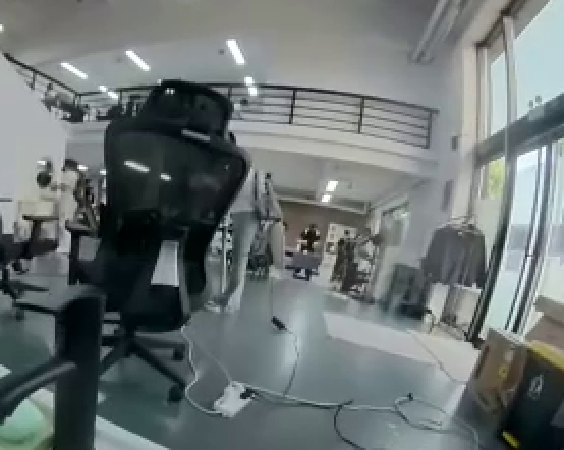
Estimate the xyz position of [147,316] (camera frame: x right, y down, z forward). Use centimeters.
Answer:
(-47.3, 32.5, 101.0)

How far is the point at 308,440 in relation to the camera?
3.683ft

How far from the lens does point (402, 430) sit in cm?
142.9

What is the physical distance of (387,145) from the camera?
643.1cm

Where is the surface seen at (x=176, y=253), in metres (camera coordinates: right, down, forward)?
(-0.366, 0.093, 1.057)

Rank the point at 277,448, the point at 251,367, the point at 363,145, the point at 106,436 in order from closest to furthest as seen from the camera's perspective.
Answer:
the point at 106,436 → the point at 277,448 → the point at 251,367 → the point at 363,145

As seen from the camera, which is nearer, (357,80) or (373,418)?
(373,418)

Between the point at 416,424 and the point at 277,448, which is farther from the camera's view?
the point at 416,424

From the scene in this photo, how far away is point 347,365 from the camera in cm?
217.5

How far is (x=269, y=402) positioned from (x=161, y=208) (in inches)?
40.36

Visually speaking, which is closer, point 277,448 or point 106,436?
point 106,436

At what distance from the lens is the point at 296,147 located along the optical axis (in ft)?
21.610

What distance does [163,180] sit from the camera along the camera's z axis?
39.80 inches

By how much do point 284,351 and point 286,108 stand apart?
577.3 centimetres

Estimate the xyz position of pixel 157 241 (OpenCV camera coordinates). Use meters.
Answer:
(-0.423, 0.045, 1.026)

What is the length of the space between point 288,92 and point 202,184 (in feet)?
20.626

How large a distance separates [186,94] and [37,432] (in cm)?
102.3

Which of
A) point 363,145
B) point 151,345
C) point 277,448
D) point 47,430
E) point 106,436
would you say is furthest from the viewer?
point 363,145

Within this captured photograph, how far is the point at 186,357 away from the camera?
5.110 ft

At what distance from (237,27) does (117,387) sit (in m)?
7.409

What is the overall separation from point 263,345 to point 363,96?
19.051 ft

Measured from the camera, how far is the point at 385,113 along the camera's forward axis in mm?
6544

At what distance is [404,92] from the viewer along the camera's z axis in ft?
21.313
